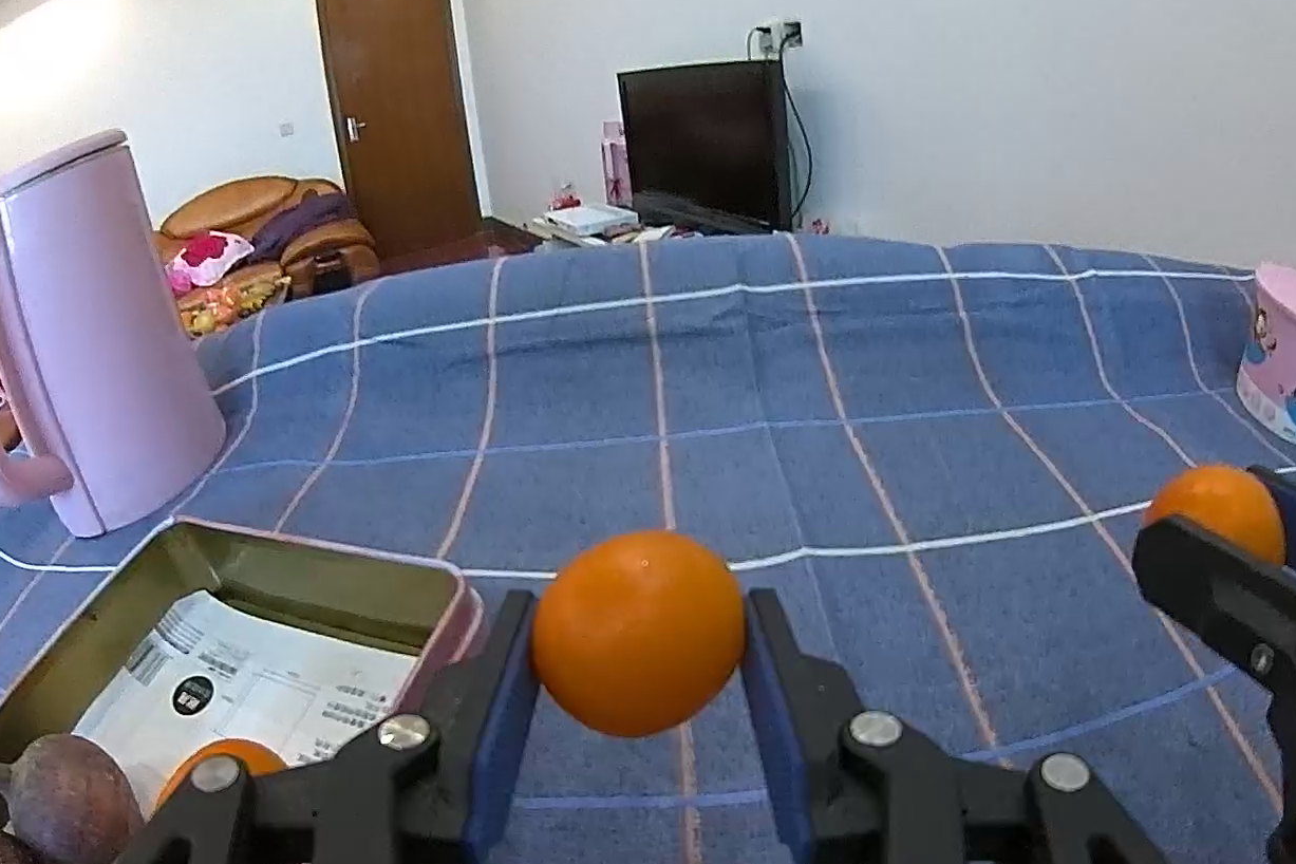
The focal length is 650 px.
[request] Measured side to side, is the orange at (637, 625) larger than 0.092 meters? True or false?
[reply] false
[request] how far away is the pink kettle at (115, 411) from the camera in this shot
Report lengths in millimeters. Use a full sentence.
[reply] The estimated depth of the pink kettle at (115, 411) from the camera is 271 millimeters.
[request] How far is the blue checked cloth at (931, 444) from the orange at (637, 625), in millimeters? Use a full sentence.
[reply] The distance of the blue checked cloth at (931, 444) from the orange at (637, 625) is about 231 millimeters.
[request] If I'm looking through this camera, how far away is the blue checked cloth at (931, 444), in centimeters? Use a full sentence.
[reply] From the viewpoint of this photo, the blue checked cloth at (931, 444) is 28.2 centimeters away.
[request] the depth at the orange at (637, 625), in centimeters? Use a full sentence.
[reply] From the lens, the orange at (637, 625) is about 9.9 centimeters away.
